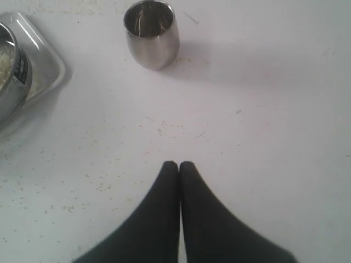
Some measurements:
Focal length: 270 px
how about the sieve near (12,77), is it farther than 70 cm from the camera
No

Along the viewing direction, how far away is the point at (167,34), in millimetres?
Close to 338 mm.

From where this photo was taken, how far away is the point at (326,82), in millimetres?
That's 373 mm.

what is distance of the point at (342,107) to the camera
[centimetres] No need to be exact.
Roughly 36 cm.

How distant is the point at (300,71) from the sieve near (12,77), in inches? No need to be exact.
15 in

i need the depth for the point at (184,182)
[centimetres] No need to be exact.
It's 10 cm away.

